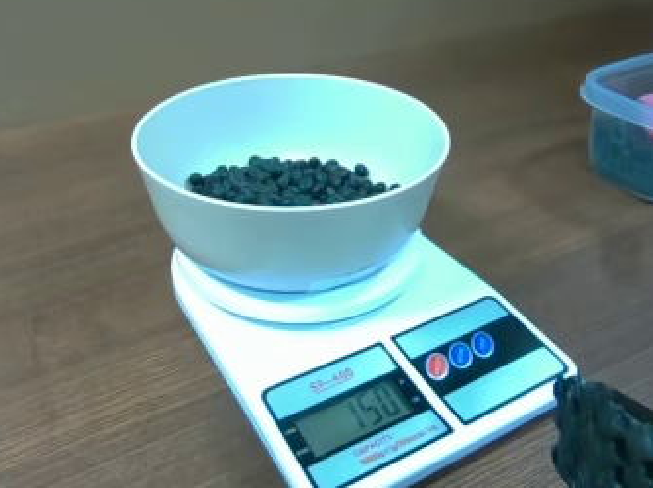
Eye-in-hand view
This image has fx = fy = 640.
### how far is the scale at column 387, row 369 in front of gripper along the direction its pointing
[inches]
roughly 6.3 in

### Hey, is the white bowl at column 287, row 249 within 20 in of your fingertips right now? True or false?
true

### gripper has to go left to reach the scale? True or false?
false

